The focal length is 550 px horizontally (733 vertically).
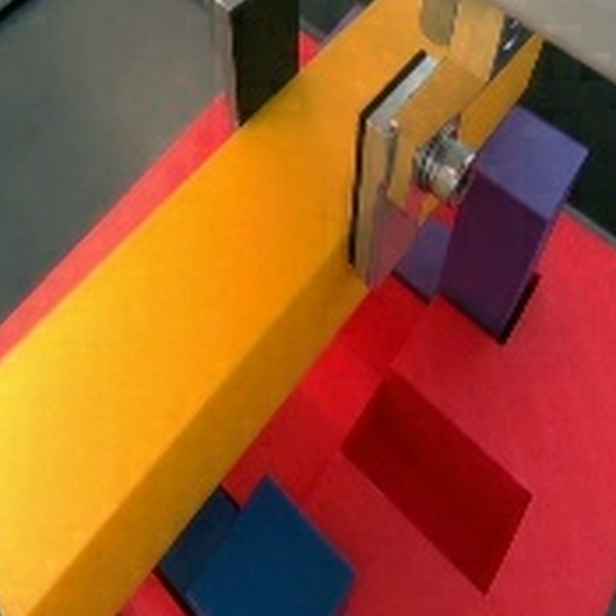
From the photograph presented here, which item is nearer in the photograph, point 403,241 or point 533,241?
point 403,241

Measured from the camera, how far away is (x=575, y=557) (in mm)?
190

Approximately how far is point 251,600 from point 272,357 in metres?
0.045

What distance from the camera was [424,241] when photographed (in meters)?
0.257

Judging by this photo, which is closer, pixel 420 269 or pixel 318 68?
pixel 318 68

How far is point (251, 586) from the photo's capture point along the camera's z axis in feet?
0.434

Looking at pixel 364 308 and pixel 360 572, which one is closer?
pixel 360 572

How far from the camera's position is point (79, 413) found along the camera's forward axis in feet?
0.343

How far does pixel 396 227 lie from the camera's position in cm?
12.4

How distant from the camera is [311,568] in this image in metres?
0.134

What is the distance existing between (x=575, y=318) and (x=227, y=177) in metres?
0.164

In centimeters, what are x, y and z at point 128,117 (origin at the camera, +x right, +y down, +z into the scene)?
(-11.7, -9.3, 35.2)

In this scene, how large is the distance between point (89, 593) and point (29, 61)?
354mm

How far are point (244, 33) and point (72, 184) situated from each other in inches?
9.40

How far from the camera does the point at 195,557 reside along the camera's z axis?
0.196m

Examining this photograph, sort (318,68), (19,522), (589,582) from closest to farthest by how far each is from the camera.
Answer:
1. (19,522)
2. (318,68)
3. (589,582)

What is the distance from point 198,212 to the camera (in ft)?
0.417

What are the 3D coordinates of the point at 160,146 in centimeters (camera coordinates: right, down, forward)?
(-9.3, -7.7, 34.2)

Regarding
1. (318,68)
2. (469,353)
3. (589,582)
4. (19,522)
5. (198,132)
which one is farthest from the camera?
(198,132)

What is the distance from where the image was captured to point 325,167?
135 mm

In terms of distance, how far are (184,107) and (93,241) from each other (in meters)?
0.135

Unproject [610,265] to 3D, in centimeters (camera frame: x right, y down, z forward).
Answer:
(13.0, -1.4, 24.0)

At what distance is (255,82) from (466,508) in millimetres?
168
